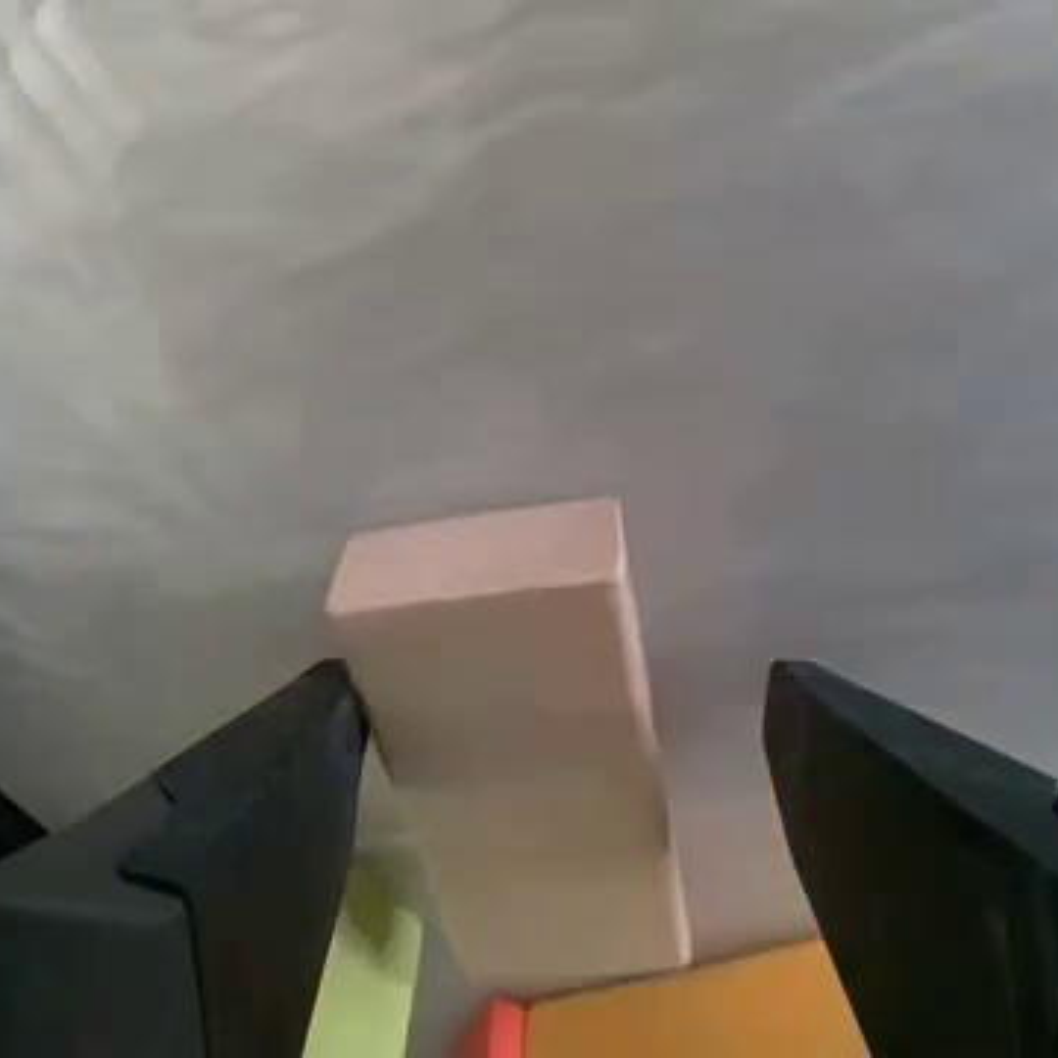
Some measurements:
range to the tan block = 0.10 m
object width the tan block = 0.03 m
